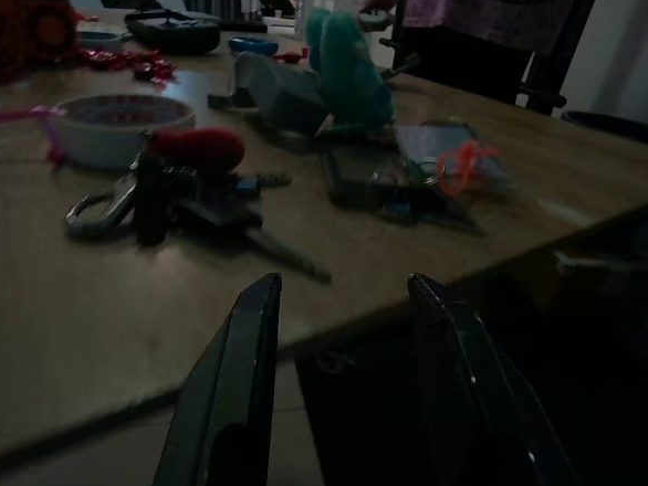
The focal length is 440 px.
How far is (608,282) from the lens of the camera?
1005 millimetres

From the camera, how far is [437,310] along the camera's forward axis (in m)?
0.088

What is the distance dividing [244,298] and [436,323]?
0.038 metres

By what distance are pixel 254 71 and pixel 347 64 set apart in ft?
0.328

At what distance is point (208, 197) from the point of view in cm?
28.3

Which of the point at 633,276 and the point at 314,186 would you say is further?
the point at 633,276

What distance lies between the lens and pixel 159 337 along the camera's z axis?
7.85 inches

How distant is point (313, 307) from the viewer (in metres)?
0.233

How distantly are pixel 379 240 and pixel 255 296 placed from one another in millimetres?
217

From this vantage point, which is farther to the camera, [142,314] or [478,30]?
[478,30]

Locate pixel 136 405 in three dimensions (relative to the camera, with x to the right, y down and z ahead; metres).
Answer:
(-0.073, 0.064, 0.171)

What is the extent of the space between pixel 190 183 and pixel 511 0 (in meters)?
0.964

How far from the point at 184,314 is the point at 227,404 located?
156 millimetres

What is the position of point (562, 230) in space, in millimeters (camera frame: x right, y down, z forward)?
(190, -10, 355)

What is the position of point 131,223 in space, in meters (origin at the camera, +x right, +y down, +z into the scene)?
(-0.119, -0.012, 0.268)

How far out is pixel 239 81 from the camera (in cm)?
49.0

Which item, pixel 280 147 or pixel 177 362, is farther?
pixel 280 147

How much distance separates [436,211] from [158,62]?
20.89 inches

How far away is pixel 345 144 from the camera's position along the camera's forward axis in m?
0.444

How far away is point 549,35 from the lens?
977 millimetres

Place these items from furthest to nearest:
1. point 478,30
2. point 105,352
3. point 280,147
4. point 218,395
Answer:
point 478,30 → point 280,147 → point 105,352 → point 218,395

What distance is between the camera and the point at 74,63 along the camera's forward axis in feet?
2.149

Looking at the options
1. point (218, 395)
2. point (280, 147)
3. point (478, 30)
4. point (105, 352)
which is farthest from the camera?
point (478, 30)
